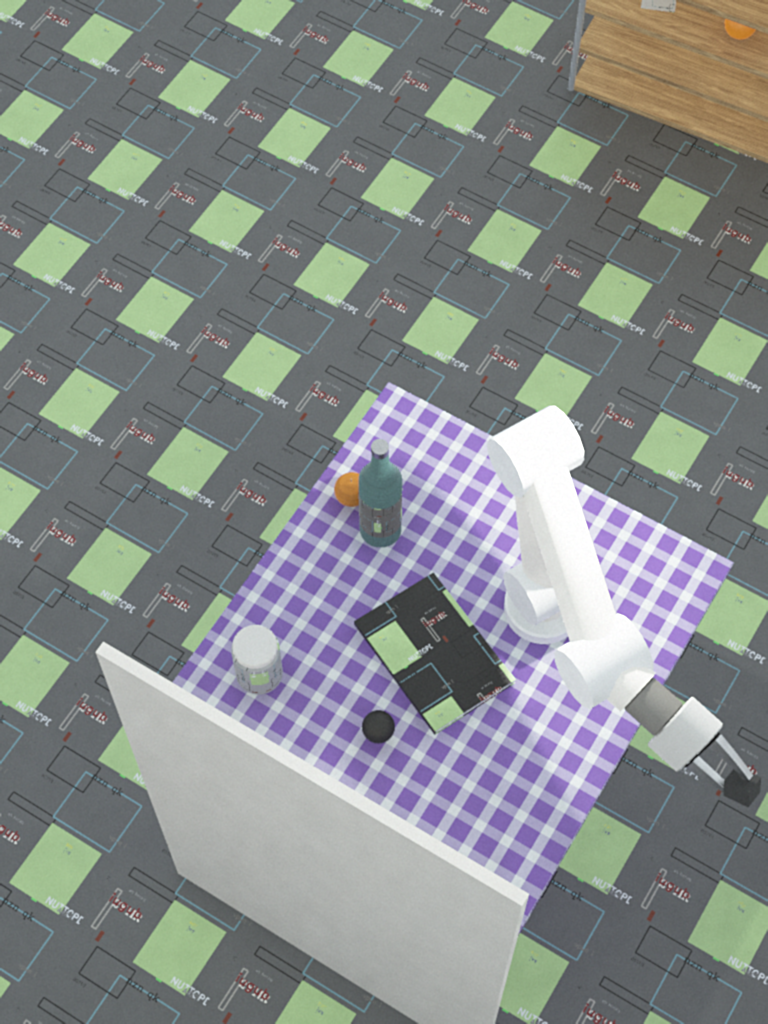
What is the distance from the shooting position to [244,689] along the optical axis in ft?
9.974

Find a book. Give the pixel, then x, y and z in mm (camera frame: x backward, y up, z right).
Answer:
[434, 653], at (-3063, -246, 88)

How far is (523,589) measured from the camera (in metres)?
2.967

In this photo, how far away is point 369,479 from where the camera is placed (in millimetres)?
2994

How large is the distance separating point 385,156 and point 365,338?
22.56 inches

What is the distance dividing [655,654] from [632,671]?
0.420 metres

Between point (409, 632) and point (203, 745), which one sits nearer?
point (203, 745)

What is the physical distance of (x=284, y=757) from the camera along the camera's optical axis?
8.565 feet

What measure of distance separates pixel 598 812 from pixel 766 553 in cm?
75.6

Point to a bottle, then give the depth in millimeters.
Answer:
[380, 498], 3011 millimeters

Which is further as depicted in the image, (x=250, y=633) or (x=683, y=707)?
(x=250, y=633)

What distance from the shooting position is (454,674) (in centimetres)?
304.5

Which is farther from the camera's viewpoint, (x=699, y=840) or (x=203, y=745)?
(x=699, y=840)

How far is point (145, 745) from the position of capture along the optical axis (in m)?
2.993

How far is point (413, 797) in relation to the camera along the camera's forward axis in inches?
116.51

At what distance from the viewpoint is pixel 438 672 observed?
3.046 metres

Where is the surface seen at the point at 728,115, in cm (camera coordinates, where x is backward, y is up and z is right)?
(-468.4, 105.4, 91.6)

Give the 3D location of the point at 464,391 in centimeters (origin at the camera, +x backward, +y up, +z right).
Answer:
(-430.8, 29.5, 19.7)

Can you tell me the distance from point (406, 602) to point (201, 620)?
1.028 m
